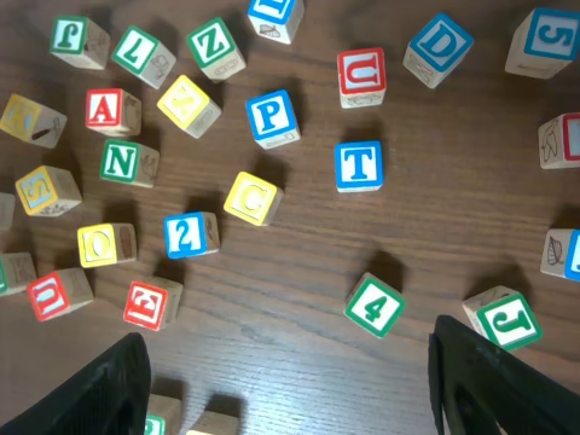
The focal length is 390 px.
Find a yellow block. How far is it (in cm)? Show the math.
Location: (184, 100)
Edge pixels: (170, 117), (196, 87)
Size in pixels = sqrt((196 - 170)**2 + (117 - 87)**2) = 40 px
Physical size ~ 2.9 cm
Distance = focal length * physical size / size in pixels = 390 * 2.9 / 40 = 28.3 cm
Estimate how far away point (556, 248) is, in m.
0.247
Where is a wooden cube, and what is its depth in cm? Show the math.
Location: (47, 189)
Edge pixels: (36, 168), (59, 215)
Size in pixels = sqrt((59 - 36)**2 + (215 - 168)**2) = 52 px
Physical size ~ 4.1 cm
Distance = focal length * physical size / size in pixels = 390 * 4.1 / 52 = 30.7 cm
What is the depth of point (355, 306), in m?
0.255
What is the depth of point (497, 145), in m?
0.271
